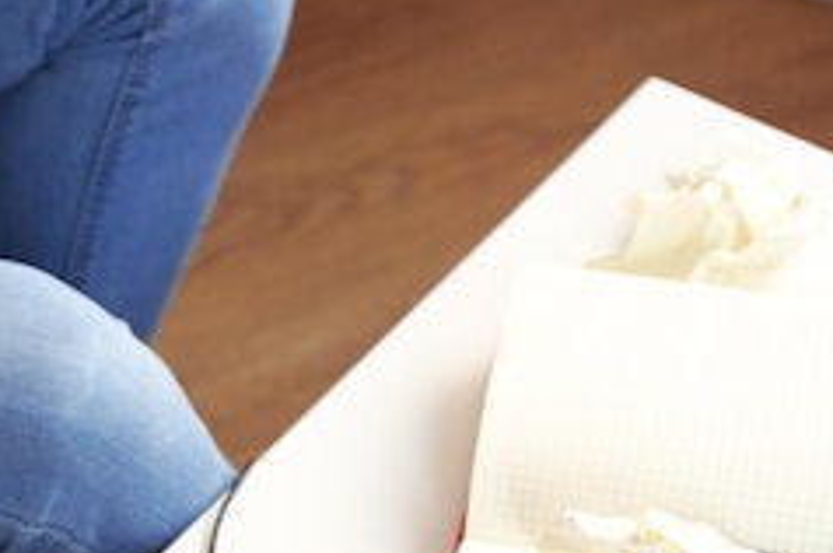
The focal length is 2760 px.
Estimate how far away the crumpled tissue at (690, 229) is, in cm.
113.2
